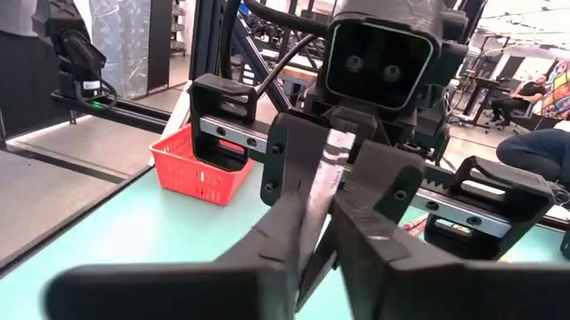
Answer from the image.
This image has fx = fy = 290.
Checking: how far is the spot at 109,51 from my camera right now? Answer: 222.1 centimetres.
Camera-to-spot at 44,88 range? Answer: 189.5 centimetres.
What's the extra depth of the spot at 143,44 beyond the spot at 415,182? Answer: 239.5 centimetres.
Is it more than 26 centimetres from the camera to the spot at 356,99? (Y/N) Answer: N.
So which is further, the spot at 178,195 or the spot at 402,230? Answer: The spot at 178,195.
